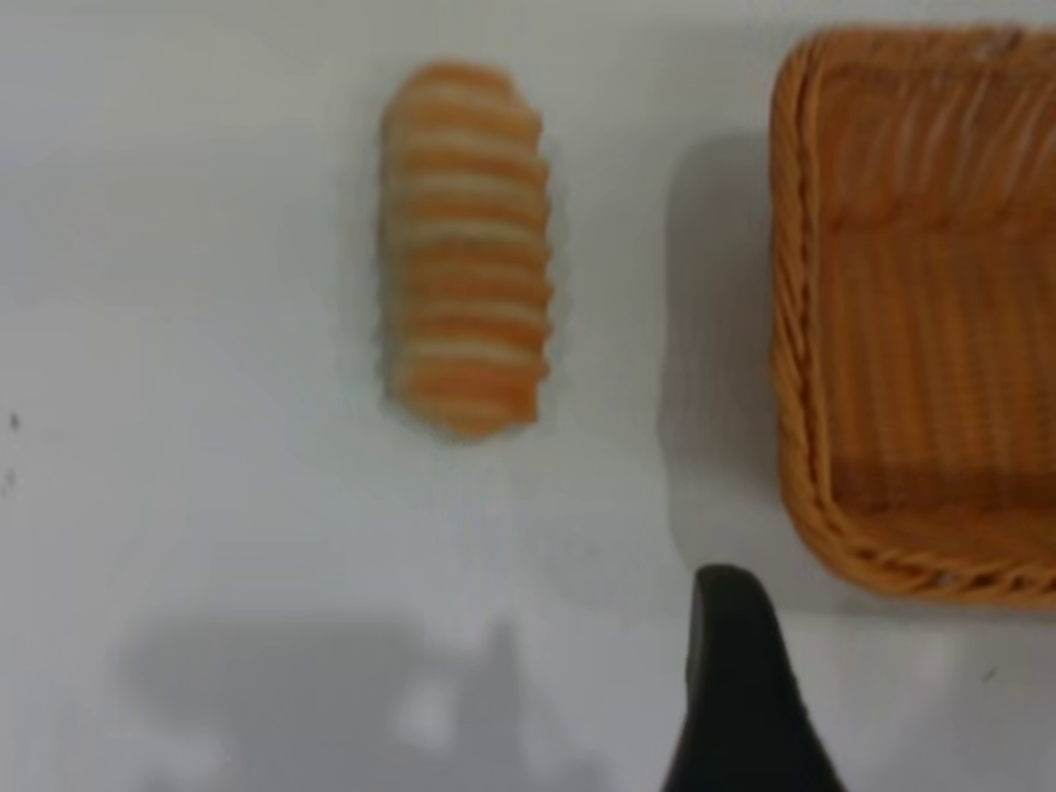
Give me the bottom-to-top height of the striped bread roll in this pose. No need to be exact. 42 millimetres
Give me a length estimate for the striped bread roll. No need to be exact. 142 millimetres
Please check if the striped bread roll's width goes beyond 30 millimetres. yep
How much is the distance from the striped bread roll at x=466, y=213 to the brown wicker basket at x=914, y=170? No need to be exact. 188 millimetres
